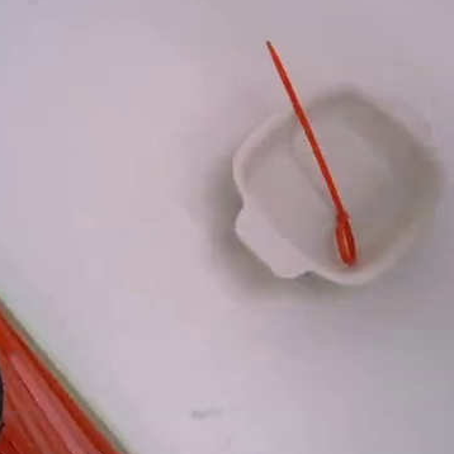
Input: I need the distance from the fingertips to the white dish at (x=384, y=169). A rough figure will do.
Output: 0.40 meters
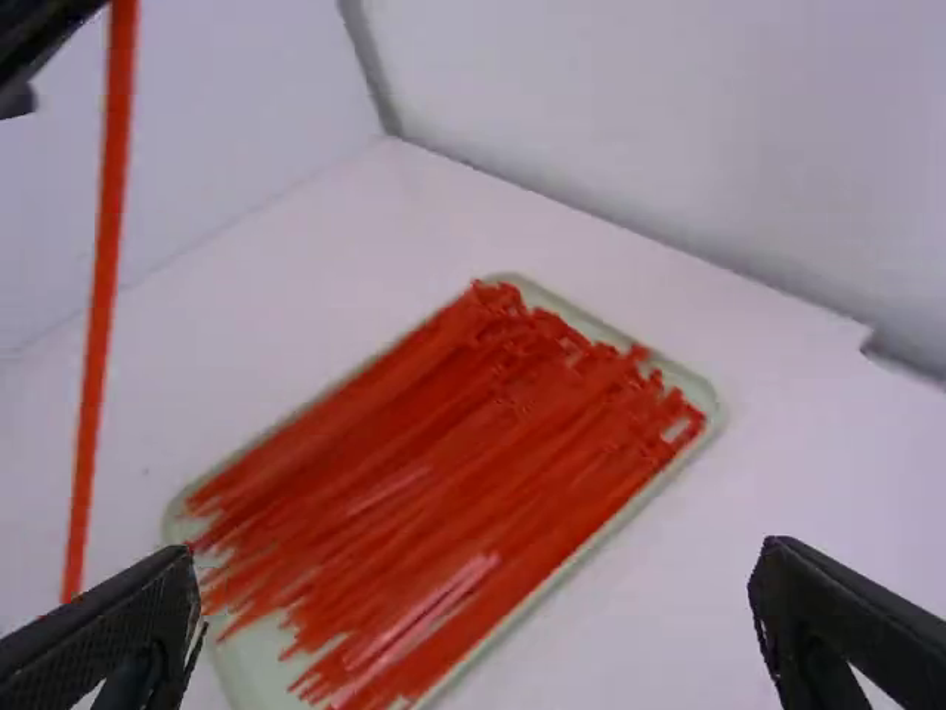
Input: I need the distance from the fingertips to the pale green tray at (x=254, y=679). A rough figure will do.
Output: 0.34 meters
